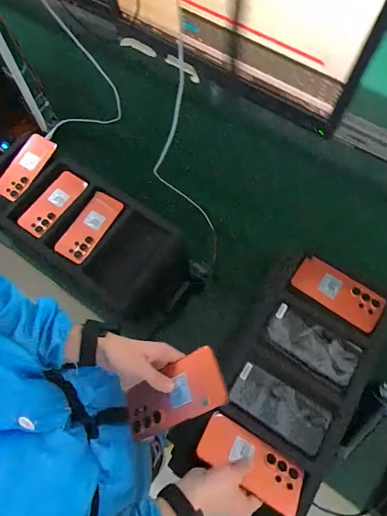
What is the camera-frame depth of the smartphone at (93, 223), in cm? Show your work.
Edge pixels: (112, 197), (65, 258)
True span parallel to the image plane ≈ 17.6 cm
Span in the image = √((112 − 65)² + (258 − 197)²) = 77 px
Focal length ≈ 330 px
Distance from the camera = focal length × true span / span in the image = 330 × 17.6 / 77 = 75.4 cm
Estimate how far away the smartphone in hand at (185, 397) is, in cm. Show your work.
Edge pixels: (128, 416), (221, 372)
True span parallel to the image plane ≈ 14.7 cm
Span in the image = √((221 − 128)² + (416 − 372)²) = 103 px
Distance from the camera = focal length × true span / span in the image = 330 × 14.7 / 103 = 47.1 cm
